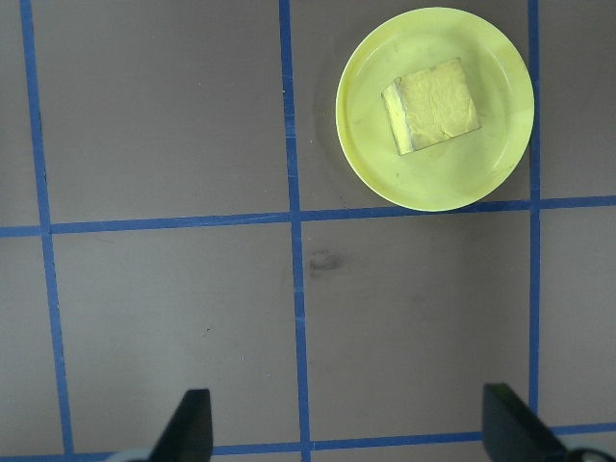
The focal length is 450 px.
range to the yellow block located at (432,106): 15 in
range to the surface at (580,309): 18 in
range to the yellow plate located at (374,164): 17 in
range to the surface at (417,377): 18 in
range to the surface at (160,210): 17 in
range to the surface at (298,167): 17 in
